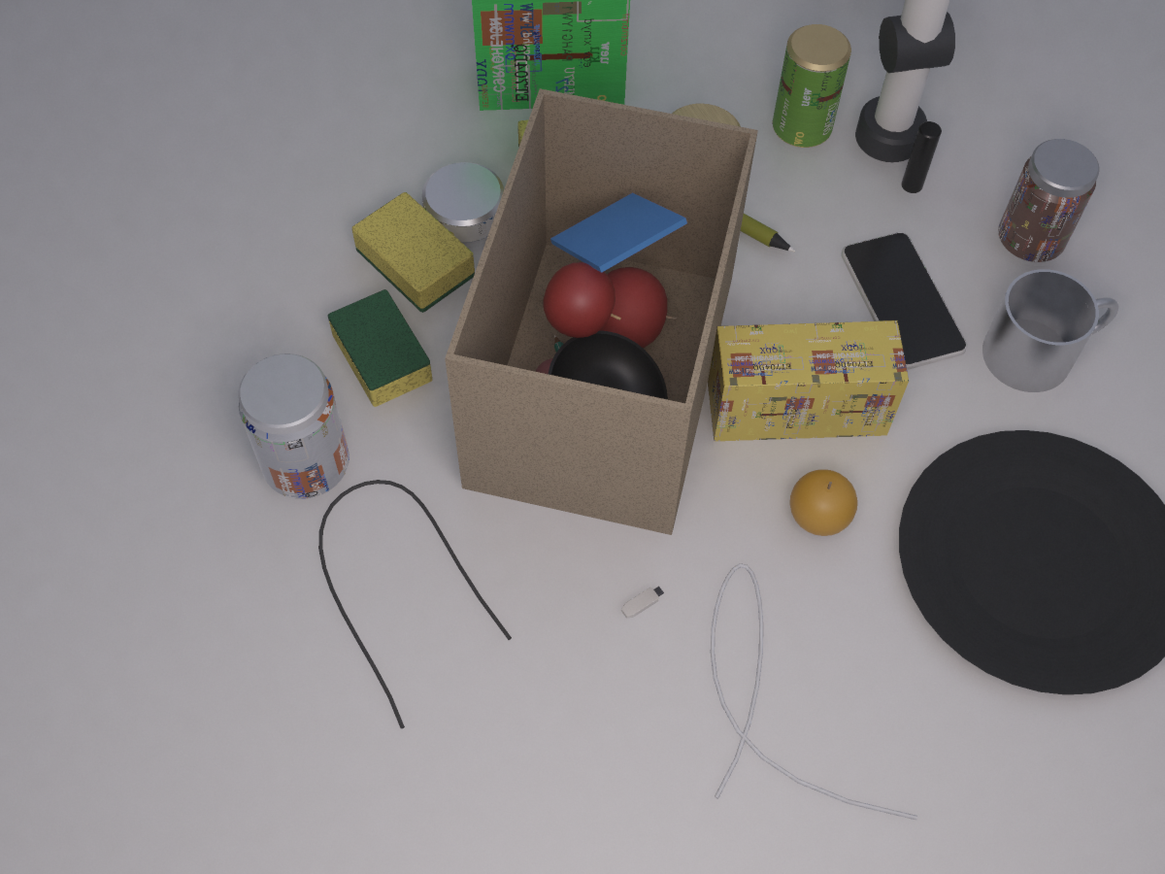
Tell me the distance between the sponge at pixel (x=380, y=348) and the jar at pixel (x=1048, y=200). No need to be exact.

2 feet

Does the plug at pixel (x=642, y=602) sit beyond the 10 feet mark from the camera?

No

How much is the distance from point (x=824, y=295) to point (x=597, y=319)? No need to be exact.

1 foot

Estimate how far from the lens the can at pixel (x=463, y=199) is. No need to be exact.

5 feet

